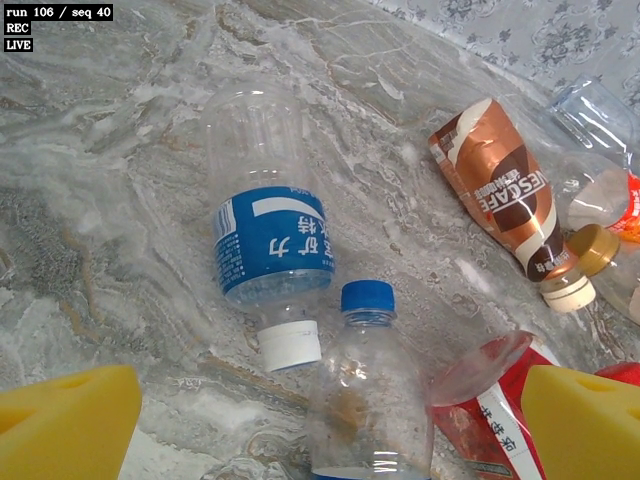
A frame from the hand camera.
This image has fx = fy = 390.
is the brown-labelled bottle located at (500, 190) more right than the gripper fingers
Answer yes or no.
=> Yes
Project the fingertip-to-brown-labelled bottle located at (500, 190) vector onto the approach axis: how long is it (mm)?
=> 193 millimetres
